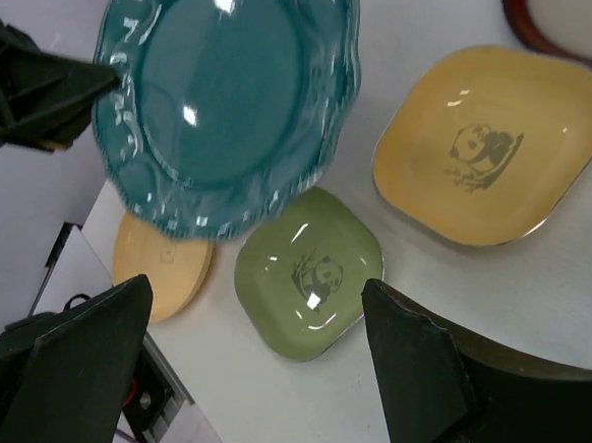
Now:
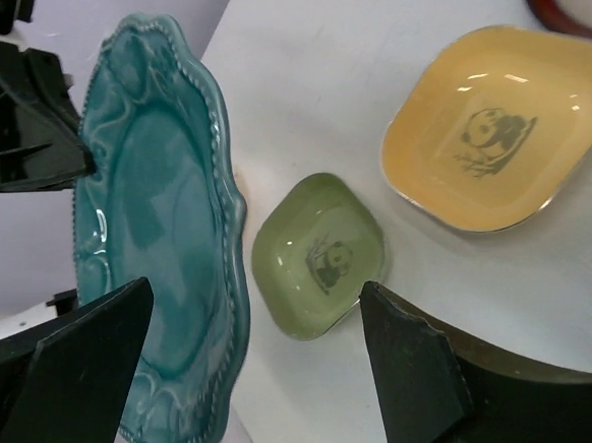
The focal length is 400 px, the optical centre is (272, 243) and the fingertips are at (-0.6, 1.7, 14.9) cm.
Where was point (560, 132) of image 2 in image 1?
[550, 149]
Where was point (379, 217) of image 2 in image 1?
[373, 230]
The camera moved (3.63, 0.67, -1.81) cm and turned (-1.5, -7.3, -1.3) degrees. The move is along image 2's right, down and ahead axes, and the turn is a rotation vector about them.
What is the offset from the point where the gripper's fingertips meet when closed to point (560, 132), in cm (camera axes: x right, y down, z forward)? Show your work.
Match in image 1: (550, 149)
Lens distortion: small
Without the rotation = (550, 149) rotated by (1.5, 7.3, 1.3) degrees = (638, 135)
Shift in x = 638 - 560 = 78 px
Pixels from centre = 638 - 272 = 366 px
Depth = (focal length × move right - pixels from centre × move ahead) / shift = (400 × 3.63 - 366 × (-1.81)) / 78 = (1452 - (-662.46)) / 78 = 2114.46 / 78 = 27.1 cm
Right of the camera ≈ 19.8 cm
Down from the camera ≈ -7.7 cm
From the fingertips = (right, down, depth) - fingertips = (19.8, -7.7, 27.1) - (-0.6, 1.7, 14.9) = (20.4, -9.4, 12.2) cm
If I closed now, would that point be between the fingertips? no
